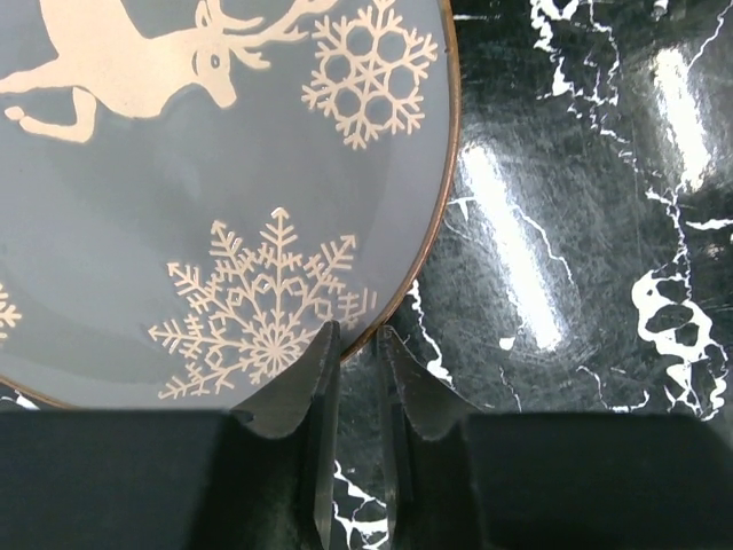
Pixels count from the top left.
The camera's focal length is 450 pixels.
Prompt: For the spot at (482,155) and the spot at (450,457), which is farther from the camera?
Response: The spot at (482,155), I'd say.

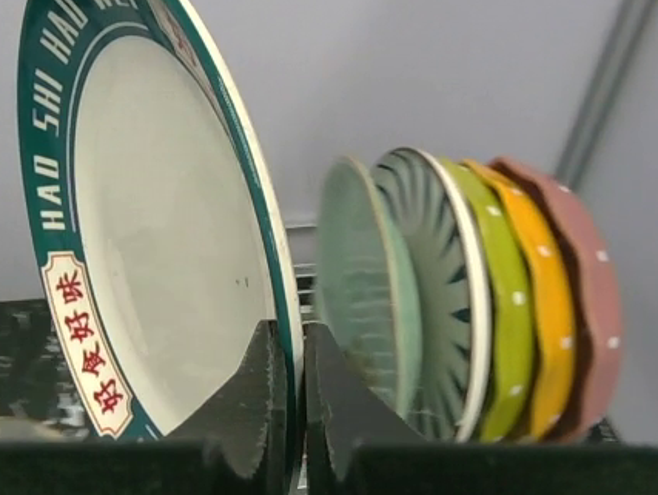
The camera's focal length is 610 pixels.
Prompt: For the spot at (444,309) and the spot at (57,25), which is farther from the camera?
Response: The spot at (444,309), I'd say.

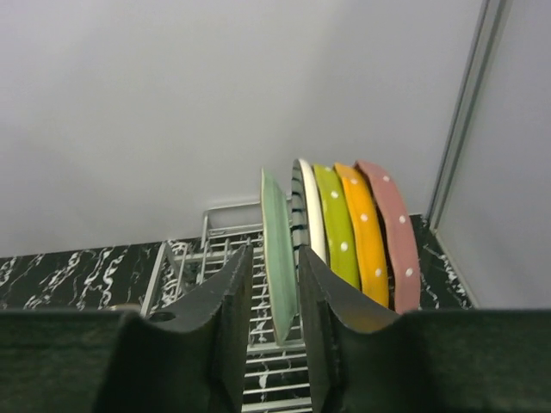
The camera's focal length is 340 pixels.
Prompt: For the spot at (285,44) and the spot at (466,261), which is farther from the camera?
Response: The spot at (466,261), I'd say.

